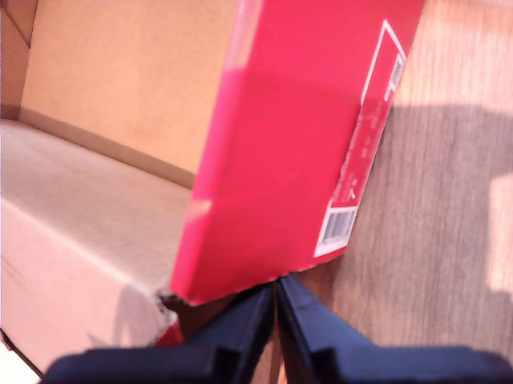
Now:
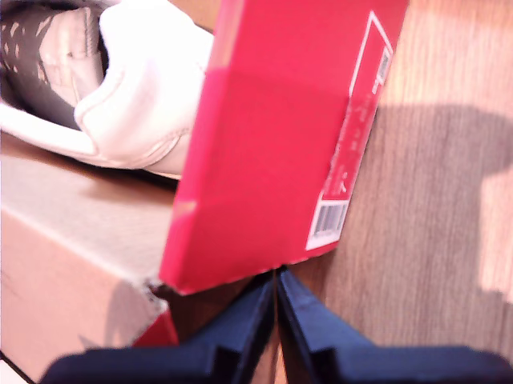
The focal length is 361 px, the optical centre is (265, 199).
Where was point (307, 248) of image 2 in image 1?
[315, 255]
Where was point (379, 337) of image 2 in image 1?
[387, 341]
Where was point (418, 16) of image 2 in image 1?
[425, 21]
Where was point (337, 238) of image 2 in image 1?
[346, 244]
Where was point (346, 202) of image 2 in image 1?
[355, 208]
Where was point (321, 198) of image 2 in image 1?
[331, 206]
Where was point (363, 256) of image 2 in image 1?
[371, 260]
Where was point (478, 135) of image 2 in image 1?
[486, 140]
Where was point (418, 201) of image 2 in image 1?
[425, 205]
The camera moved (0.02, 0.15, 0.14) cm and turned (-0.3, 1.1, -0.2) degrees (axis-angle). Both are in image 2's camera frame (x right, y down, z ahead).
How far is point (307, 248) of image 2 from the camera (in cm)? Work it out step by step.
In image 1: (315, 255)
Lens distortion: small
Corrected for the turn = (315, 255) rotated by (0.3, -1.1, 0.2) degrees = (308, 253)
Disparity in y = 253 - 248 = 5 px, too small to triangulate
Estimated depth: about 13.8 cm
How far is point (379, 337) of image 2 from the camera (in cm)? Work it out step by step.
In image 1: (387, 341)
Lens distortion: small
Corrected for the turn = (387, 341) rotated by (0.3, -1.1, 0.2) degrees = (379, 338)
Disparity in y = 338 - 337 = 1 px, too small to triangulate
Estimated depth: about 16.9 cm
